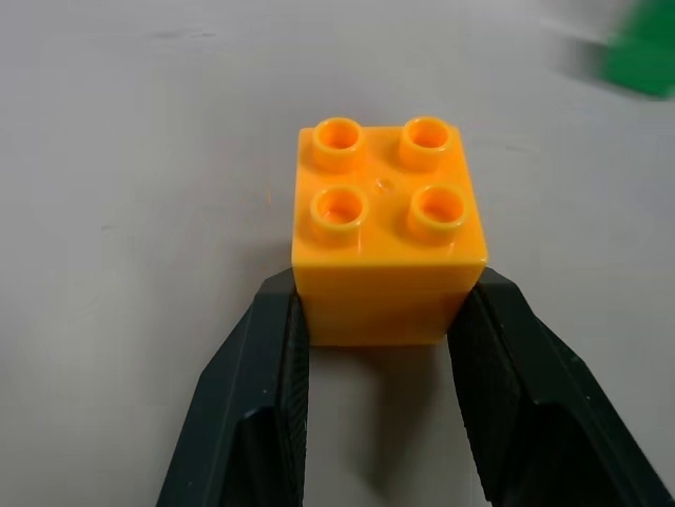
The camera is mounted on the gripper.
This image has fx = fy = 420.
How far is the yellow cube seen at (388, 226) from me, looking through this camera? about 7.4 centimetres
How far is point (408, 285) from me, looking through this camera? about 7.5 centimetres
How far is point (399, 435) from me, looking through this camera? about 8.4 centimetres
How far is point (299, 208) from me, looking through this camera? about 7.7 centimetres
How far is point (336, 442) from me, looking through this camera? about 8.3 centimetres
How far is point (403, 164) from me, looking through this camera? about 8.2 centimetres
Under 16 centimetres from the camera, point (303, 249)? Return a boolean. true
camera to point (437, 374) distance pls about 8.9 centimetres
